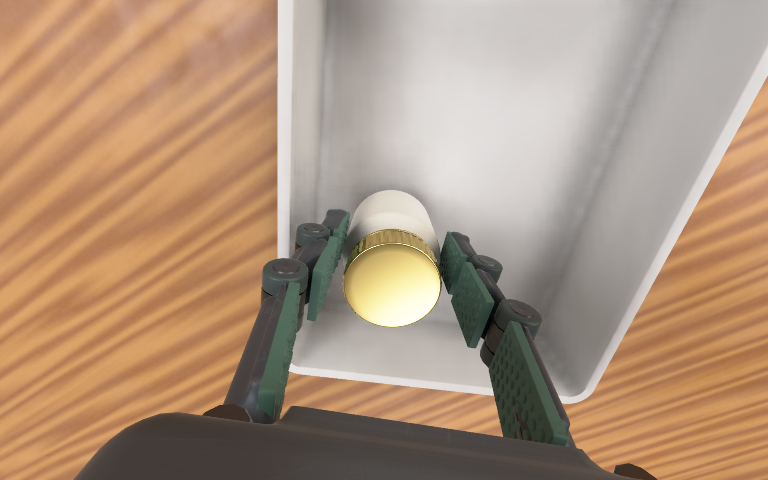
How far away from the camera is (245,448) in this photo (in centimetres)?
3.8

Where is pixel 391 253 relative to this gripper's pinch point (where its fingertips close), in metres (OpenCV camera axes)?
(-0.003, -0.001, -0.021)

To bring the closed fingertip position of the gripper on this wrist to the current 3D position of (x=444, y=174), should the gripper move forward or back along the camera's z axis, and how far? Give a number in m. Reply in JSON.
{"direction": "forward", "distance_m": 0.069}

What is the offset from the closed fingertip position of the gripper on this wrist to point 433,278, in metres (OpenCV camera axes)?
(0.018, 0.012, -0.015)

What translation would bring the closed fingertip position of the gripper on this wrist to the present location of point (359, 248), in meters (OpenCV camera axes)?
(-0.019, -0.004, -0.016)

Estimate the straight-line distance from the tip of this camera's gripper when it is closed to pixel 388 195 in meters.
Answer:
0.055

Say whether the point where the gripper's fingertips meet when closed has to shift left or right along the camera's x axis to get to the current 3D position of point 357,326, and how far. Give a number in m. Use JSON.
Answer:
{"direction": "left", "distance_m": 0.029}

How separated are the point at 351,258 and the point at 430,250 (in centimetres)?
4.2

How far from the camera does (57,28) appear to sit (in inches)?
8.20

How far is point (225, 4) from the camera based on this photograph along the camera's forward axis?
0.662ft

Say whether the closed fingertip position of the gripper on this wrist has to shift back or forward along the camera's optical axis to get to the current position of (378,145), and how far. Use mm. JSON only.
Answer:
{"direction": "forward", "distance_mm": 61}

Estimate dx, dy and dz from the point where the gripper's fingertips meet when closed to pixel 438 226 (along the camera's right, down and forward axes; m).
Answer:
(0.039, -0.019, 0.086)

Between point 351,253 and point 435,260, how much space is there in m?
0.043

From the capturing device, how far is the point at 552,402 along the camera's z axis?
0.257ft

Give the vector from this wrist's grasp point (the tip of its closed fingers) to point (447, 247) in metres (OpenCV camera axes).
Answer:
(0.030, -0.003, 0.009)

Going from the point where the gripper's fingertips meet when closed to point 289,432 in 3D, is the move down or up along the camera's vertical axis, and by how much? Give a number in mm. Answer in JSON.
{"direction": "down", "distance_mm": 19}

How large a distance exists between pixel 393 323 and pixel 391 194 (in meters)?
0.089

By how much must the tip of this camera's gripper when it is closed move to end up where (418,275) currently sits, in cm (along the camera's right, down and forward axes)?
(1.1, 1.0, -1.6)

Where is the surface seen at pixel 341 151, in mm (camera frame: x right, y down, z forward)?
(-32, -67, 233)

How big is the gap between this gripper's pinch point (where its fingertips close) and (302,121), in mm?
92
